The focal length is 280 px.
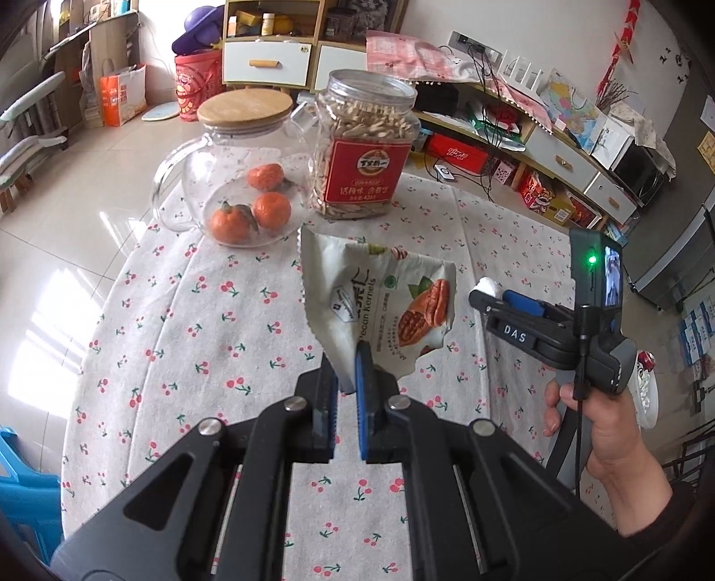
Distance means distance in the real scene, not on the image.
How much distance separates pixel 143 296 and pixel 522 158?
1339mm

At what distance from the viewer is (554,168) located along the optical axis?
0.93 meters

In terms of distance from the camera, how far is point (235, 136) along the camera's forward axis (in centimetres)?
17.5

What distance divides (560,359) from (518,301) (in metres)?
0.13

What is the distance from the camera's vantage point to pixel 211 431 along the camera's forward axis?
0.06 m

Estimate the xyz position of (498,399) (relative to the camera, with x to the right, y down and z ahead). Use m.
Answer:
(0.142, 0.110, 0.210)

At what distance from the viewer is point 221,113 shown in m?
0.17

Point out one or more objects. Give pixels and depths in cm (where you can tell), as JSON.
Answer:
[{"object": "tissue", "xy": [487, 286], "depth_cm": 25.6}, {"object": "cherry-print tablecloth", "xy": [215, 322], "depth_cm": 20.5}, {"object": "white bin", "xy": [645, 393]}, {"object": "empty pecan kernel snack bag", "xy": [384, 304], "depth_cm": 13.2}]

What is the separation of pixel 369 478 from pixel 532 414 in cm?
17.9

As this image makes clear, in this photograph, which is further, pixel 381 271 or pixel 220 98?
pixel 220 98

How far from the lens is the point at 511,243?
0.34 metres

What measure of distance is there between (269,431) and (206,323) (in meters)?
0.17

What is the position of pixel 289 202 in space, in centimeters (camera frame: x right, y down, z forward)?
(-5.3, -7.5, 24.9)

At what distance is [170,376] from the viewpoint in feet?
0.56

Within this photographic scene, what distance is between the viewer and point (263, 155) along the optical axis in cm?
20.0

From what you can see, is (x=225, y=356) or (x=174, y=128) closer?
(x=225, y=356)

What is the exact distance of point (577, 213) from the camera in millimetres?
1103
